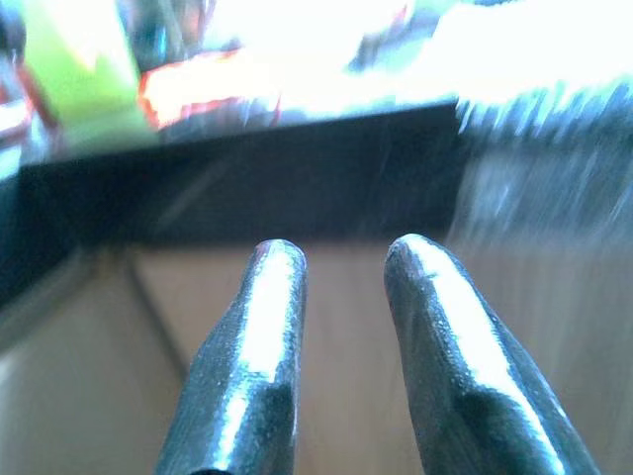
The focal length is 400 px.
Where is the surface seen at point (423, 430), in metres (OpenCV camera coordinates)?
(0.018, 0.035, 0.069)

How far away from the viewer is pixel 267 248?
8.9cm

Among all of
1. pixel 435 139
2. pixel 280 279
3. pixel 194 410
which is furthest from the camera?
pixel 435 139

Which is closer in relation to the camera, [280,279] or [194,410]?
[194,410]

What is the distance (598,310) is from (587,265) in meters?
0.044

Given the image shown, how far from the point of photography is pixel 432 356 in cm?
6.4

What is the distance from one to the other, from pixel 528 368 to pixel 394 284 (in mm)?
38

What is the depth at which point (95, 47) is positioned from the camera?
0.517 m

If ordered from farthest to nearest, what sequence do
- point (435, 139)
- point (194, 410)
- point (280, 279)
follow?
point (435, 139), point (280, 279), point (194, 410)

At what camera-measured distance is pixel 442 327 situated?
6.4cm

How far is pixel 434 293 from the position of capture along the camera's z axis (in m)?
0.070

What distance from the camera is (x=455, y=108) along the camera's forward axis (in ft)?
0.724

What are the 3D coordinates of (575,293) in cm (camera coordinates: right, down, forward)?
(19.0, 4.5, 29.3)

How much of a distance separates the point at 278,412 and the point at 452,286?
3.7 cm

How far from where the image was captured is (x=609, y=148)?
0.687 ft

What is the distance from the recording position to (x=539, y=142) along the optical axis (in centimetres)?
21.6

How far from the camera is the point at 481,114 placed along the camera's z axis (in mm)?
215

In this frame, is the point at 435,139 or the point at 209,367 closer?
the point at 209,367

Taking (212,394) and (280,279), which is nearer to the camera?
(212,394)

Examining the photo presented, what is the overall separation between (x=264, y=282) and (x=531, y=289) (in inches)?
11.22

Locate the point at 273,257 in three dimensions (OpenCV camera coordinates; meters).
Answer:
(-0.009, 0.005, 0.083)
